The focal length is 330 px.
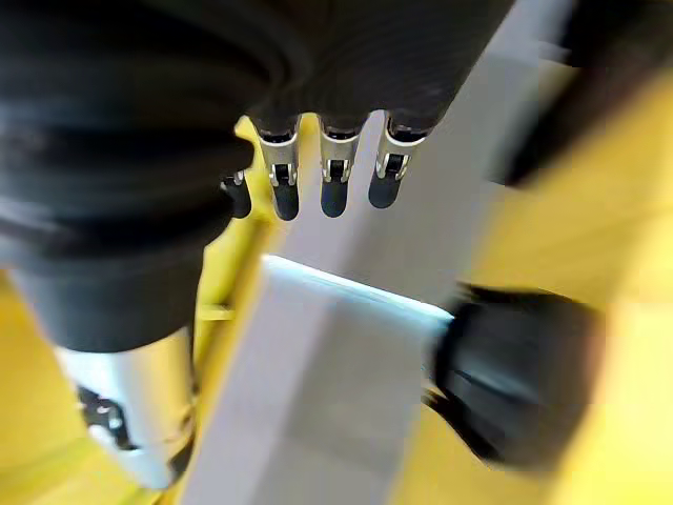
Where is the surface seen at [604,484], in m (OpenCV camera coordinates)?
(0.174, 0.132, 0.201)

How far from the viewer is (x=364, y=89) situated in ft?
0.255

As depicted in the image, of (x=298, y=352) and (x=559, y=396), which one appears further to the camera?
(x=298, y=352)

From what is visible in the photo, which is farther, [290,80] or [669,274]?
[669,274]

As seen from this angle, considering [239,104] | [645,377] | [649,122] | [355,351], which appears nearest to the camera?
[239,104]

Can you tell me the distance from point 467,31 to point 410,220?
2.078ft

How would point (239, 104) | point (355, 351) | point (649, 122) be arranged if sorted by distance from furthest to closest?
point (355, 351)
point (649, 122)
point (239, 104)

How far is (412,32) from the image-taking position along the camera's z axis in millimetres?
64

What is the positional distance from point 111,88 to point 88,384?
6.6 centimetres

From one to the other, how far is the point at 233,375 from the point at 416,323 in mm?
395

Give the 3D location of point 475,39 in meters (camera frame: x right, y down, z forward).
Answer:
(0.032, -0.047, 0.068)

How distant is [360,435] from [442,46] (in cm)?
69.1

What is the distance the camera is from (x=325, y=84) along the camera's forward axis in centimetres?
7.5

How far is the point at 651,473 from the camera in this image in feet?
0.570

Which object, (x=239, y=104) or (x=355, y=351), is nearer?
(x=239, y=104)

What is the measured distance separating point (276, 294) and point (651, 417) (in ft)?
1.961

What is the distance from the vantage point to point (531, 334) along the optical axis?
0.839 ft

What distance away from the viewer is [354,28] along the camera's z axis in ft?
0.203

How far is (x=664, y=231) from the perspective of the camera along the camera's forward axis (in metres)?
0.236

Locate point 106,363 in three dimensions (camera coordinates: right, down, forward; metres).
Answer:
(-0.048, 0.021, 0.075)

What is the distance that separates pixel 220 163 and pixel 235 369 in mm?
702

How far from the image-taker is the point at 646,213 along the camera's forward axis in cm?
26.1

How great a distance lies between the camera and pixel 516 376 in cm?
25.7
